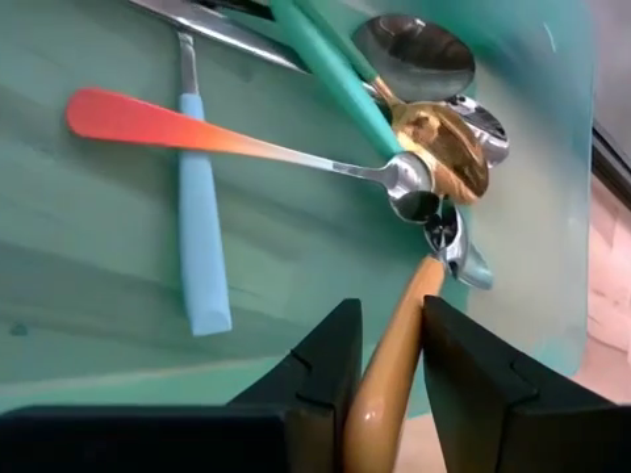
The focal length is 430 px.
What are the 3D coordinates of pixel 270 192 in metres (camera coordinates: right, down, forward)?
(-0.018, -0.017, 0.171)

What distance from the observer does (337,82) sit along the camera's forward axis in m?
0.173

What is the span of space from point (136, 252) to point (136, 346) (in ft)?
0.105

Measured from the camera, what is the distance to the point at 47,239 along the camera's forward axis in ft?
0.457

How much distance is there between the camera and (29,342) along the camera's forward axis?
137 millimetres

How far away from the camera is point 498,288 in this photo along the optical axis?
9.50 inches

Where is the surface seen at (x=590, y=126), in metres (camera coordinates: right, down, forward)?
(0.197, -0.079, 0.288)

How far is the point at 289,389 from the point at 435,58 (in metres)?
0.180

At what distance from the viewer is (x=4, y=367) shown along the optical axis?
134 mm

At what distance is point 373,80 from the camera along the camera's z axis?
19.0 cm

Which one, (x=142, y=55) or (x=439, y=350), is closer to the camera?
(x=439, y=350)

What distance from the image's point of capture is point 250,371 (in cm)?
17.0

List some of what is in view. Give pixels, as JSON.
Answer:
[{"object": "orange-handled spoon", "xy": [417, 281]}]

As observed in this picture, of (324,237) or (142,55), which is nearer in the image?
(142,55)

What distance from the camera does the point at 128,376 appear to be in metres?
0.150

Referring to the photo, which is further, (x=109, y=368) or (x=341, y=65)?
(x=341, y=65)

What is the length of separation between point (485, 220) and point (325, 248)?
0.353 ft

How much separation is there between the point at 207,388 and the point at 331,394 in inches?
4.54
